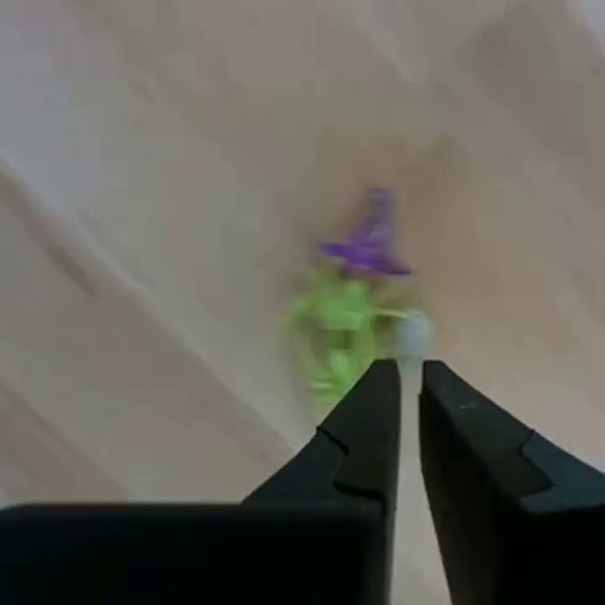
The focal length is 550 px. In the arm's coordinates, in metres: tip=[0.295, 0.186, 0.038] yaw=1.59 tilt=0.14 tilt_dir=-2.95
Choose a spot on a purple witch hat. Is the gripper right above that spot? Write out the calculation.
Purple witch hat: pixel (363, 251)
Spot straight below the gripper: (410, 333)
Error right in the image ≈ -0.014 m
Error up in the image ≈ 0.023 m
Image right, in the arm's axes = (cos(yaw), sin(yaw)) = (cos(1.59), sin(1.59)) = (-0.019, 1.000)
Image up, in the arm's axes = (-sin(yaw), cos(yaw)) = (-1.000, -0.019)
Move = error right · image right + error up · image up = -0.014 · (-0.019, 1.000) + 0.023 · (-1.000, -0.019) = (-0.023, -0.014) m
Target = tip + move = (0.295, 0.186) + (-0.023, -0.014) = (0.272, 0.172) m
Length of the move = √((-0.023)² + (-0.014)²) = 0.027 m
Lined up (within 0.02 m)? 0.027 ≥ 0.02, so no
